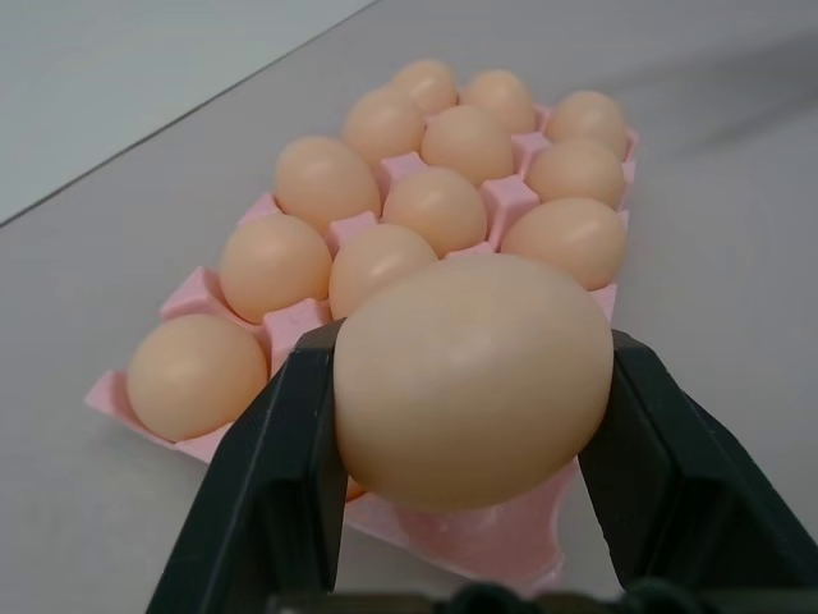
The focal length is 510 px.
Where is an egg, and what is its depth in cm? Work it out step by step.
Pixel: (470, 380)
Edges: (335, 391), (611, 373)
Apparent span = √((611 − 335)² + (391 − 373)²) = 277 px
Actual span ≈ 4.0 cm
Depth = focal length × actual span / apparent span = 510 × 4.0 / 277 = 7.4 cm
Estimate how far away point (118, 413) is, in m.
0.136
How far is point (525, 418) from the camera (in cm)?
6.9
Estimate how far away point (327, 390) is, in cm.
7.1
